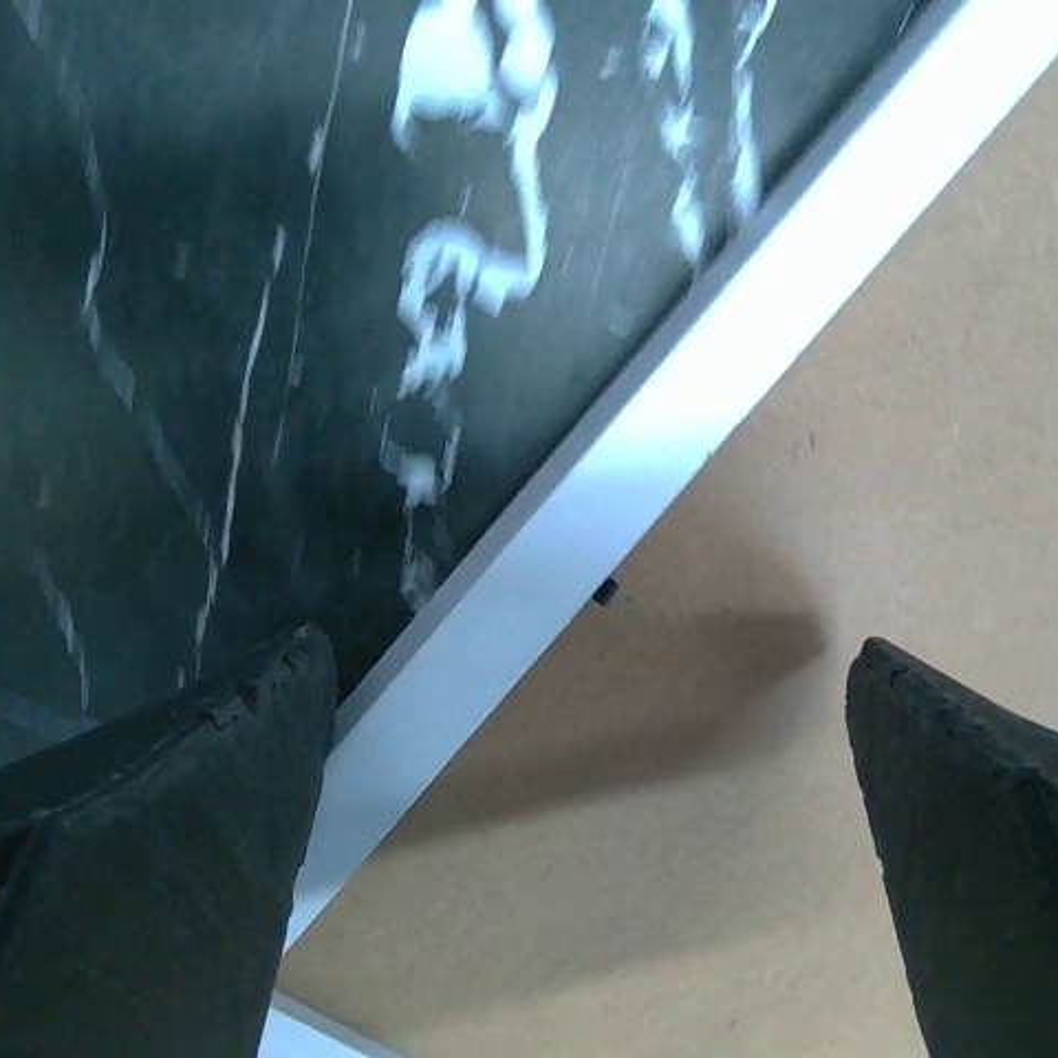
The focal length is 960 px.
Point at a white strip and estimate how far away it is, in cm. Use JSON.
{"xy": [973, 56], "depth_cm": 13.9}
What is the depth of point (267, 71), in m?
0.127
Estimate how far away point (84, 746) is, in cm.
9.6
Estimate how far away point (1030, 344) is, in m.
0.160
